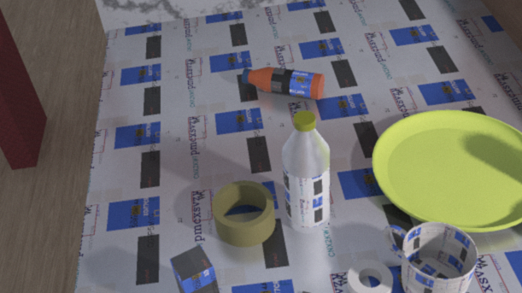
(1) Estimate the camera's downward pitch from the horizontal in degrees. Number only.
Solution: 44
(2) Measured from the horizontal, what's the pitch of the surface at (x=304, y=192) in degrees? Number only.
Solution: 90
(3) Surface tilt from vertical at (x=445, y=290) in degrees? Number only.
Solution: 2
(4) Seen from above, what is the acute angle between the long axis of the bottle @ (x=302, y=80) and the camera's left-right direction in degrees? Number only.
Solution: 19
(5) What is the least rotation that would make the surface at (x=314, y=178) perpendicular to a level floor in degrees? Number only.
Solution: 0
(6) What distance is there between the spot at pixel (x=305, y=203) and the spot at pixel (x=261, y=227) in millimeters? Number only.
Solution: 78
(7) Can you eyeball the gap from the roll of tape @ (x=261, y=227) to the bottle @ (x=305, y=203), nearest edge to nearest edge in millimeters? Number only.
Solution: 19
